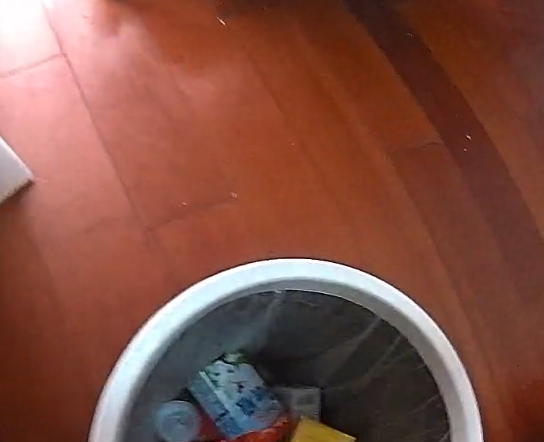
Is the point at (87, 400) further back in the scene than the point at (370, 256)?
No
Check which of the point at (126, 400) and the point at (533, 172) is farther from the camera. Reply in plain English.
The point at (533, 172) is deeper.
what is distance of the point at (134, 193) to the camera
Reply in plain English.
Approximately 56.1cm.
Do you think the point at (307, 80) or the point at (401, 436) is closer to the camera? Reply in plain English.
Going with the point at (401, 436).
